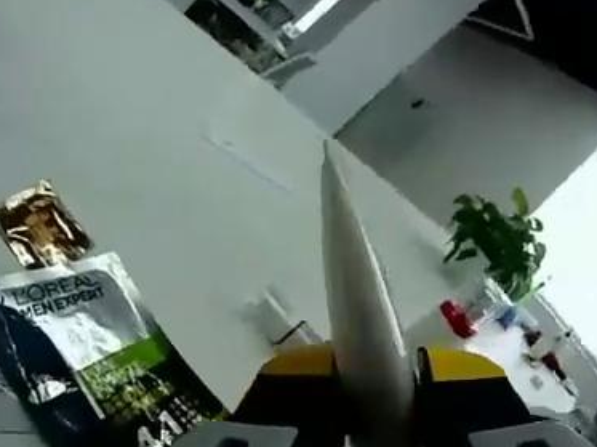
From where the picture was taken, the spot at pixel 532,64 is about 2.5 m away.
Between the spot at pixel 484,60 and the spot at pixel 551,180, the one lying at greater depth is the spot at pixel 484,60.
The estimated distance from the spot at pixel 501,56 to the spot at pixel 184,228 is 3.8 m.
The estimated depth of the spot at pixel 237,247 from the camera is 0.4 m.
